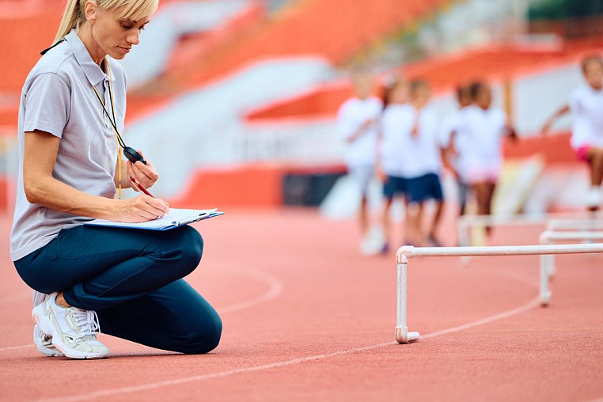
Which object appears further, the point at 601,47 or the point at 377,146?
the point at 601,47

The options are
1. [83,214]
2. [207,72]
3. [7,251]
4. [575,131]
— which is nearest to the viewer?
[83,214]

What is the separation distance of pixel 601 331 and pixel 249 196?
22.9 metres

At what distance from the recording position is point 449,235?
16.5 m

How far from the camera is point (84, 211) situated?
16.0 feet

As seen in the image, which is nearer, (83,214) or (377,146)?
(83,214)

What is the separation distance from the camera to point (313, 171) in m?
27.7

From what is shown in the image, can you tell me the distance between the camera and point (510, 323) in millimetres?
6572

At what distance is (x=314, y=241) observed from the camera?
1632 cm

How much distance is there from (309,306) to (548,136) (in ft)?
38.7

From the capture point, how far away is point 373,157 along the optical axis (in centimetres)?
1381

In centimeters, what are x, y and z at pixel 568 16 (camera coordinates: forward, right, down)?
(4165, 998, -691)

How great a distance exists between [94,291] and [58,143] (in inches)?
27.1

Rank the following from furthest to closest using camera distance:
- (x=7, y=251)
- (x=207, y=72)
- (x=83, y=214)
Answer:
(x=207, y=72)
(x=7, y=251)
(x=83, y=214)

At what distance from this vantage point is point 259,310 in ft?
25.9

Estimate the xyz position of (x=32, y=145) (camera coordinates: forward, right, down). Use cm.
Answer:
(480, -117, -24)

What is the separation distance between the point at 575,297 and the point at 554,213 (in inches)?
365

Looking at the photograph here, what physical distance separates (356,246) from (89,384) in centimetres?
1070

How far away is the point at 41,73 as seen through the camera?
4849 millimetres

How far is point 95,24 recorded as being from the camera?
197 inches

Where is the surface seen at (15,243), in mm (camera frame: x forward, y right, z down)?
(5038, -1303, 193)

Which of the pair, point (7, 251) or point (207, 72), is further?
point (207, 72)

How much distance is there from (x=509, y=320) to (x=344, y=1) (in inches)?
1428
